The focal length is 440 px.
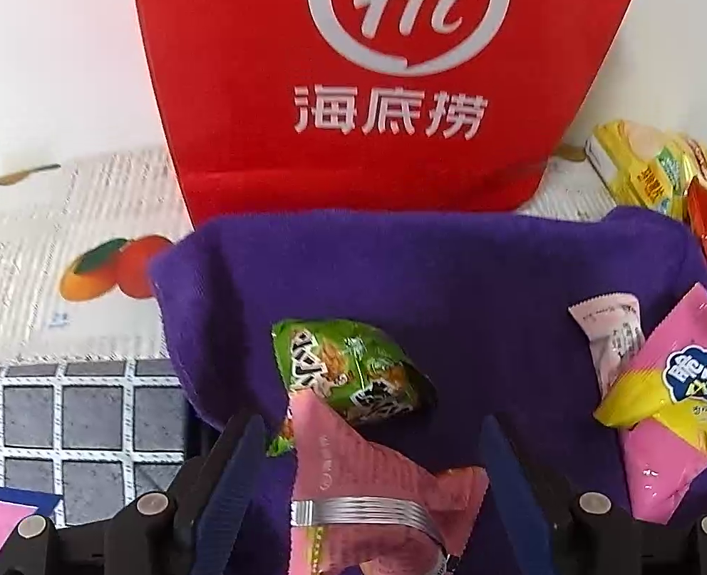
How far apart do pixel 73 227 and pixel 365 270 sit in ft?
0.682

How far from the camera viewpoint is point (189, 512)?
0.070 meters

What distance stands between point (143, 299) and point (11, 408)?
4.09 inches

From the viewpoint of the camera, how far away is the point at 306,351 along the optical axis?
0.193 metres

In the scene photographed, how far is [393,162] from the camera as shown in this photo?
0.230m

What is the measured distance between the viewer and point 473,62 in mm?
179

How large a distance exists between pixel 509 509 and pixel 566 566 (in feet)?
0.085

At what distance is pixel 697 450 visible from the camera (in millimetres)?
167

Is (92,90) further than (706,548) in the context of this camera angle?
Yes

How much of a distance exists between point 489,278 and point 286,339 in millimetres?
121

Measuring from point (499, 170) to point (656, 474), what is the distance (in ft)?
0.638

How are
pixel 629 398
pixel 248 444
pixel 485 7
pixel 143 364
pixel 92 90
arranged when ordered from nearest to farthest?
pixel 248 444, pixel 485 7, pixel 629 398, pixel 143 364, pixel 92 90

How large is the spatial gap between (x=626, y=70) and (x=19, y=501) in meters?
0.552

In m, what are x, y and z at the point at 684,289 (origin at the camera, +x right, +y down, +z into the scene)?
(0.232, -0.001, 0.244)

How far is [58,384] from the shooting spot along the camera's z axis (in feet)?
0.630

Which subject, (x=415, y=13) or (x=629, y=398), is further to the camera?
(x=629, y=398)

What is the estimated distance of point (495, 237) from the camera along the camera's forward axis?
0.795ft

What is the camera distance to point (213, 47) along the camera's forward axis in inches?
6.33

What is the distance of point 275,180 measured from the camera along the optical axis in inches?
9.15

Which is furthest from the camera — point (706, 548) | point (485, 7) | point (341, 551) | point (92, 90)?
point (92, 90)

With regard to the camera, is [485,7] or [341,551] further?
[485,7]

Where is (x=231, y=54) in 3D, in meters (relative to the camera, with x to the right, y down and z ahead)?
(-0.053, -0.101, 0.166)

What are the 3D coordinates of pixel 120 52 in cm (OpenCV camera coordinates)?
(-16.5, -16.6, 24.4)
